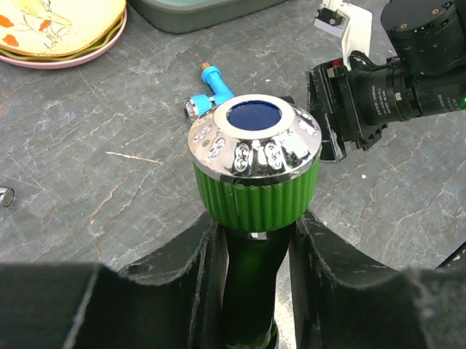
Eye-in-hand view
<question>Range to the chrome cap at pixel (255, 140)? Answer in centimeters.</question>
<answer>Roughly 8.7 centimeters.</answer>
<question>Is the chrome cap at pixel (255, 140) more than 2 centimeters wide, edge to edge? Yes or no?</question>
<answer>yes</answer>
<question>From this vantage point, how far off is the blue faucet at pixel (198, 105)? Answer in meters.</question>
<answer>Its depth is about 0.424 meters.</answer>
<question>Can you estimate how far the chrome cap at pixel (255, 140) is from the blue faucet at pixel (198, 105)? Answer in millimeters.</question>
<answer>It comes to 352 millimeters.</answer>
